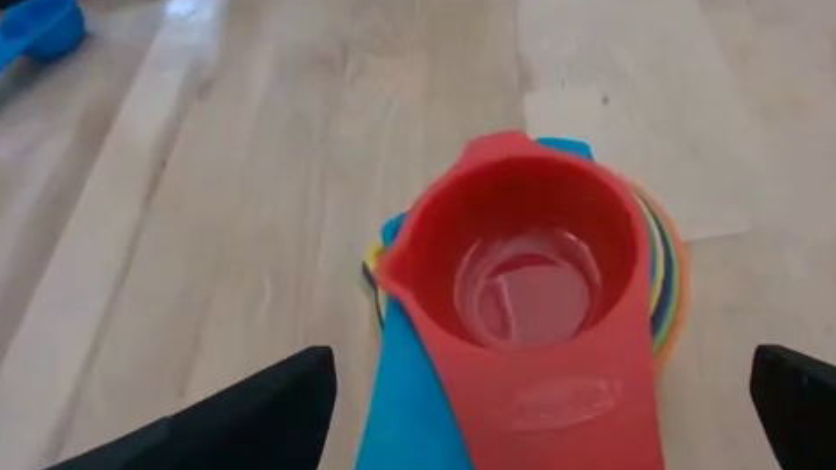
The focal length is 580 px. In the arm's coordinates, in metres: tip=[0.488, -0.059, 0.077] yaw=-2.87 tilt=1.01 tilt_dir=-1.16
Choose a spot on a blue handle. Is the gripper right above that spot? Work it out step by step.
Blue handle: pixel (39, 30)
Spot straight below the gripper: (545, 381)
Offset right in the picture ≈ -0.305 m
Offset up in the picture ≈ 0.280 m
Picture right, in the arm's axes = (cos(yaw), sin(yaw)) = (cos(-2.87), sin(-2.87)) = (-0.963, -0.268)
Picture up, in the arm's axes = (-sin(yaw), cos(yaw)) = (0.268, -0.963)
Move = offset right × picture right + offset up × picture up = -0.305 × (-0.963, -0.268) + 0.280 × (0.268, -0.963) = (0.369, -0.188) m
New position = tip + move = (0.488, -0.059) + (0.369, -0.188) = (0.857, -0.247) m
Length of the move = √(0.369² + (-0.188)²) = 0.414 m
Lined up (within 0.02 m)? 0.414 ≥ 0.02, so no
